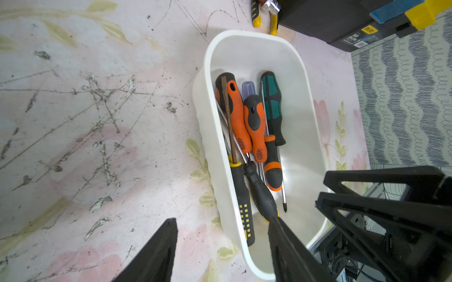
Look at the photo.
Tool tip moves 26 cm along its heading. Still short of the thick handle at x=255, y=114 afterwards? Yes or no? no
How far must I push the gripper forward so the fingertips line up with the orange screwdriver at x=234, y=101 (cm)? Still 13.3 cm.
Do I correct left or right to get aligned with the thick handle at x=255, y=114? The thick handle at x=255, y=114? right.
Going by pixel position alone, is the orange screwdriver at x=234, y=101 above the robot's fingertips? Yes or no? Yes.
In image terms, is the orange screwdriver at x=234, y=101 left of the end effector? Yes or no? no
